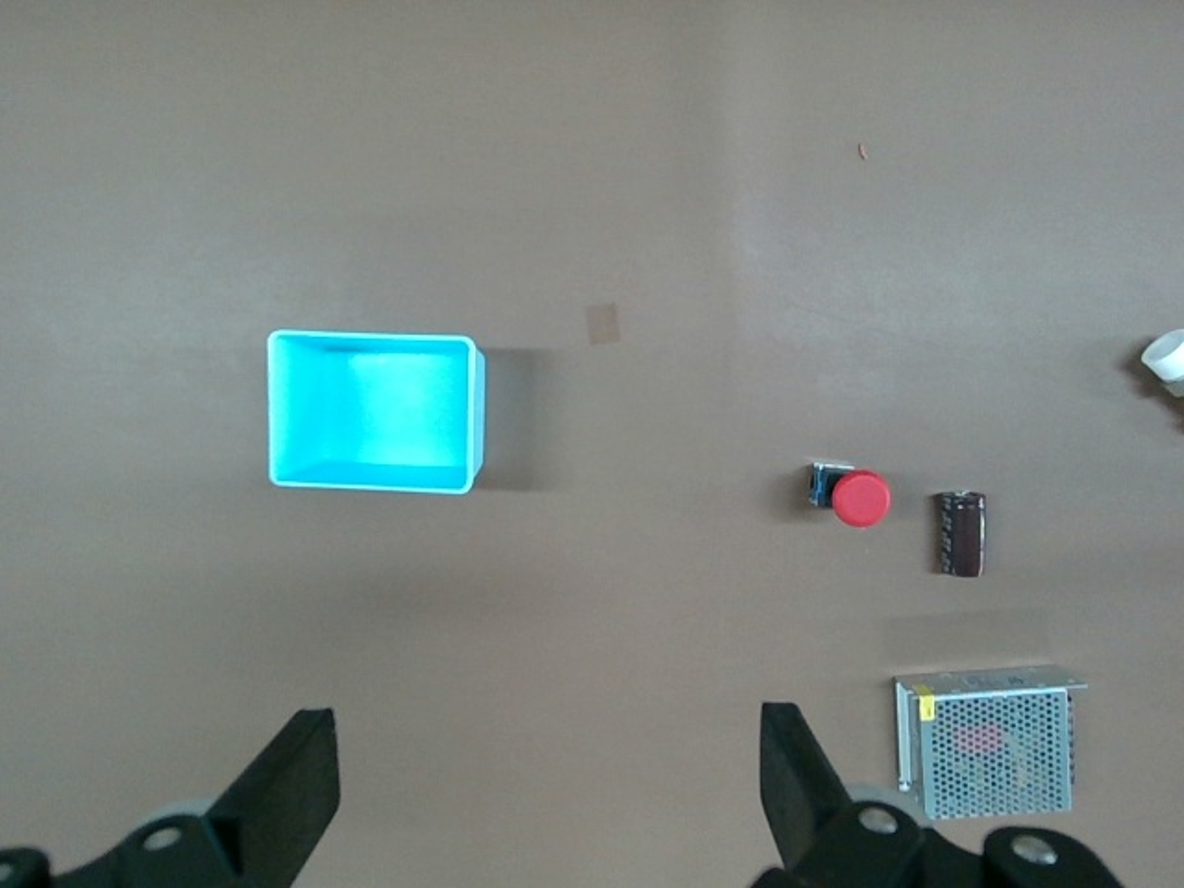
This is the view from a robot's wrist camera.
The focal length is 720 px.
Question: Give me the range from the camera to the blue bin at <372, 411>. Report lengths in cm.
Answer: 55.6 cm

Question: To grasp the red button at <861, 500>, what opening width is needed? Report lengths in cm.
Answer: 3.8 cm

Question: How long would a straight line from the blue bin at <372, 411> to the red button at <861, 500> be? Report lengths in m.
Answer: 0.365 m

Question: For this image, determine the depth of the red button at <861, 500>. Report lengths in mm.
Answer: 478 mm

